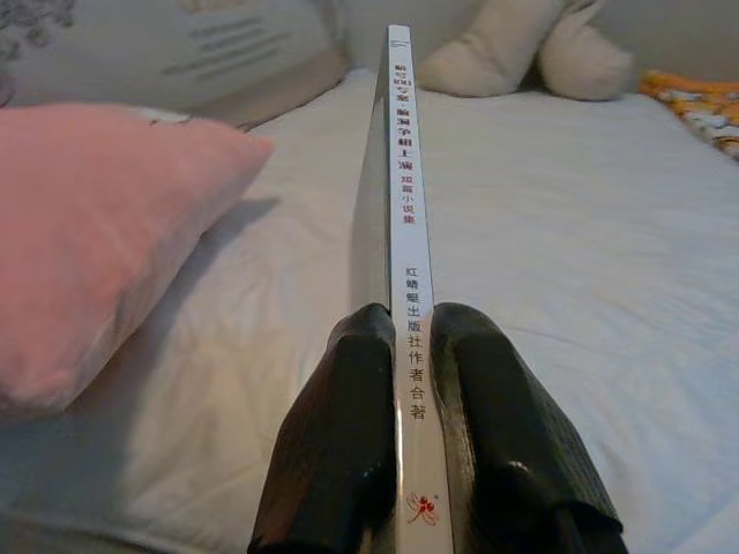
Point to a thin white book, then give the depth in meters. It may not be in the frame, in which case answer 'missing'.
407,221, 0.12m

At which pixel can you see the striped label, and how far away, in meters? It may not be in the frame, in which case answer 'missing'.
missing

